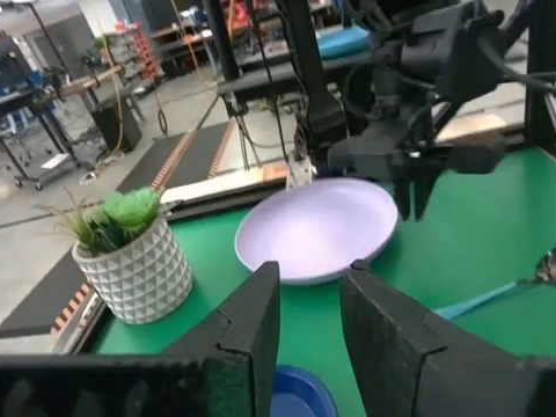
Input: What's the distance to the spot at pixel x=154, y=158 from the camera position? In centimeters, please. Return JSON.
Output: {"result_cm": 381}
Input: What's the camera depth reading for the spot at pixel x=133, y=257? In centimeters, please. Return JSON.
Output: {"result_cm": 48}
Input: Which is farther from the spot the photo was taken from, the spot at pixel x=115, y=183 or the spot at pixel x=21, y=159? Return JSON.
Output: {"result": "spot at pixel x=21, y=159"}
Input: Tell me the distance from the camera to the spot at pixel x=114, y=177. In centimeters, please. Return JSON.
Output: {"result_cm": 367}
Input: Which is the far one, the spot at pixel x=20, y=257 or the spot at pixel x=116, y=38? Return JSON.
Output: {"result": "spot at pixel x=116, y=38"}
